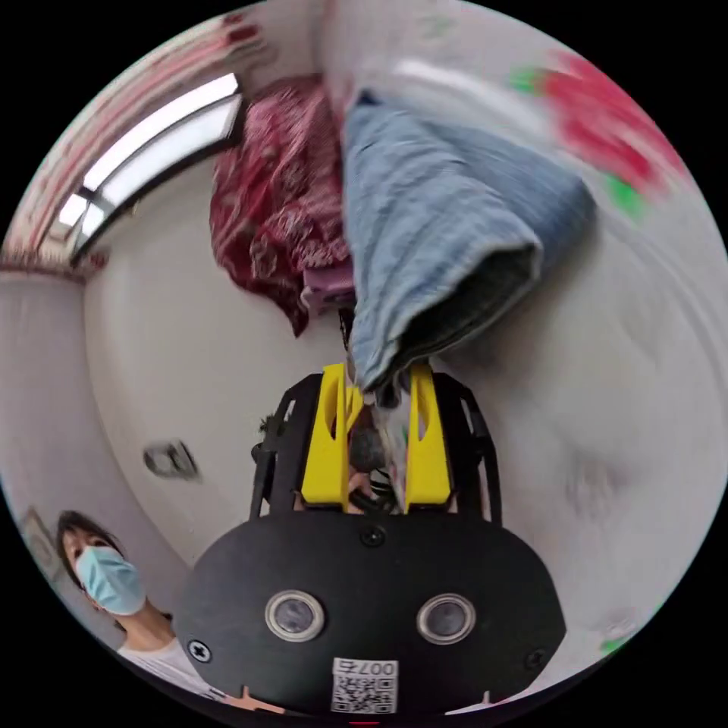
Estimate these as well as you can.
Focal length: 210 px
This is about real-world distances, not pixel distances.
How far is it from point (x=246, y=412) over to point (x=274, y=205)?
105.8 cm.
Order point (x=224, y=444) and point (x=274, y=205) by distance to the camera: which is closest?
Point (x=274, y=205).
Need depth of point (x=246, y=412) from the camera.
113.3 cm.
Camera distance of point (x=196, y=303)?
100.6 cm.
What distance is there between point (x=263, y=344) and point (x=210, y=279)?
54.3 cm.
